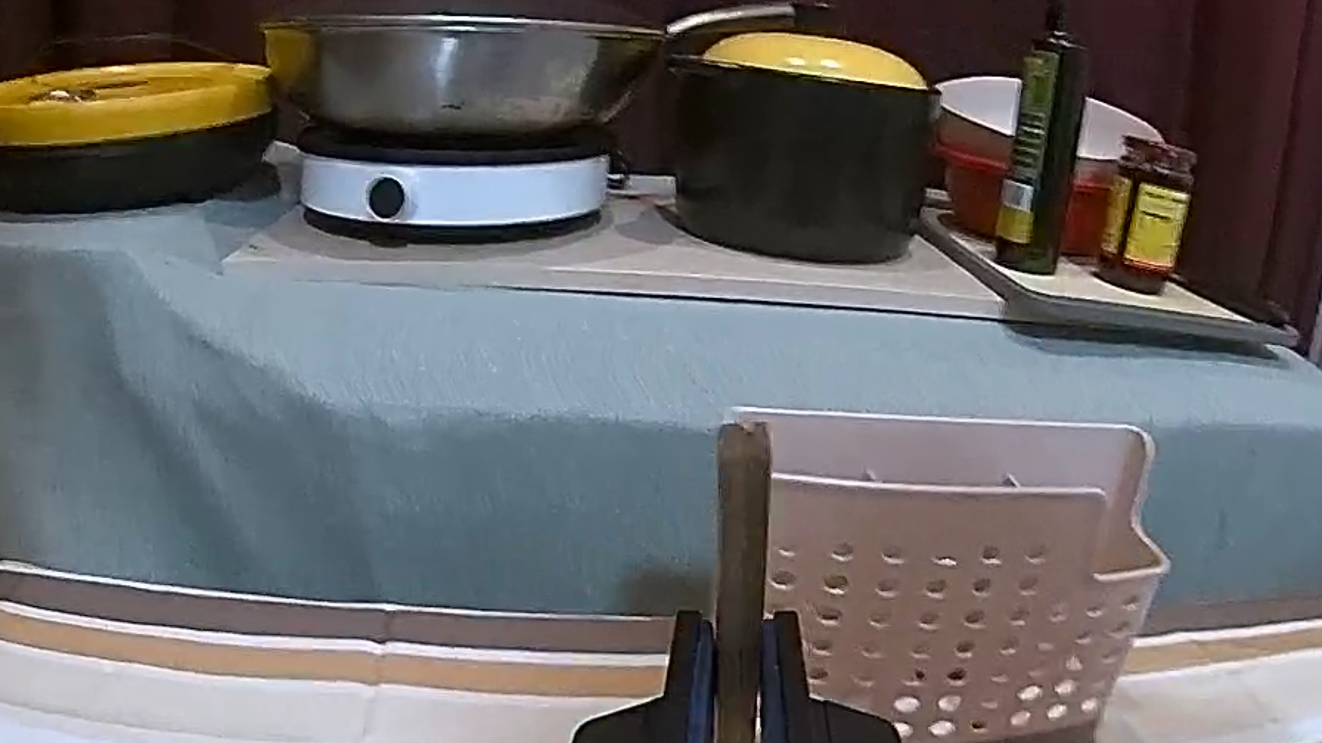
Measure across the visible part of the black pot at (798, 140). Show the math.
Real size ≈ 20.5 cm
Edges: (672, 131), (926, 161)
Size in the image = √((926 − 672)² + (161 − 131)²) = 256 px
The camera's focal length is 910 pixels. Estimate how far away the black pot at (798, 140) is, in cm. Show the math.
Distance = focal length × real size / size in the image = 910 × 20.5 / 256 = 72.9 cm
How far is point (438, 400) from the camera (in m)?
0.531
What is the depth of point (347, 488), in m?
0.528
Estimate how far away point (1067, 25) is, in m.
0.661
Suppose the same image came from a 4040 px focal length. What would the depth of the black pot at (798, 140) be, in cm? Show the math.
Distance = focal length × real size / size in the image = 4040 × 20.5 / 256 = 323.5 cm
